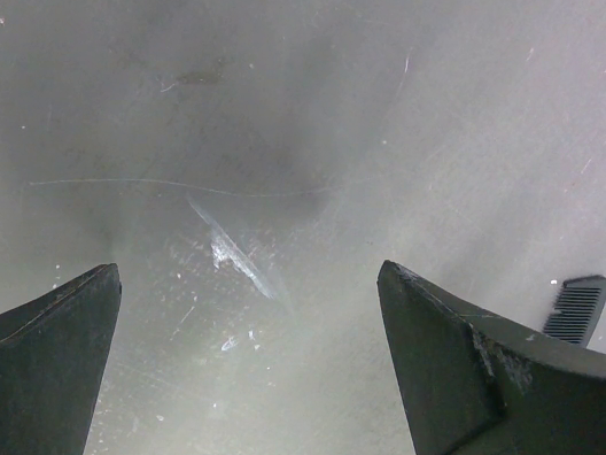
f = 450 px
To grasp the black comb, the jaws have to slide right.
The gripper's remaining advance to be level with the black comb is 3.8 cm.
